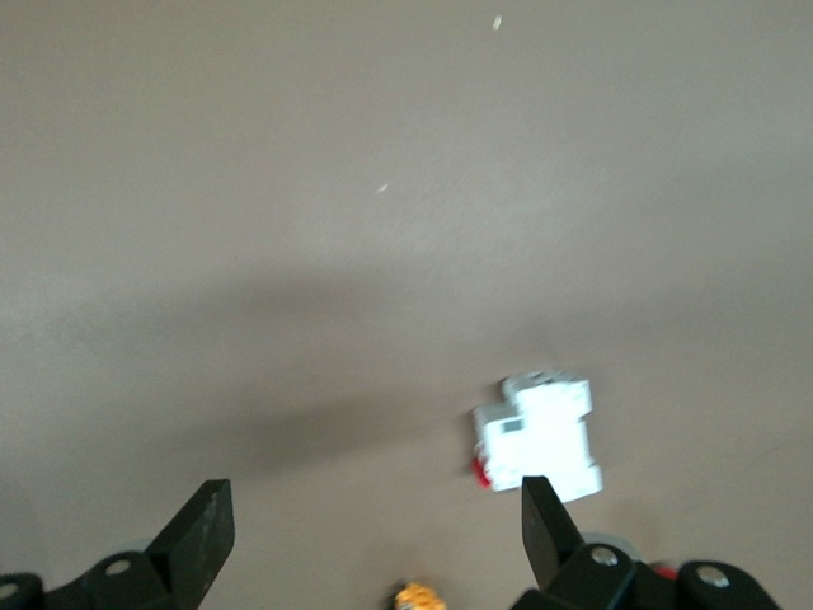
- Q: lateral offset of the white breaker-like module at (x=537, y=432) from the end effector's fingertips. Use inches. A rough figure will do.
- Right: 4 in
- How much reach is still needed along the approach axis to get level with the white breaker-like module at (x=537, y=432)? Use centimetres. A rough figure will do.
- 14 cm
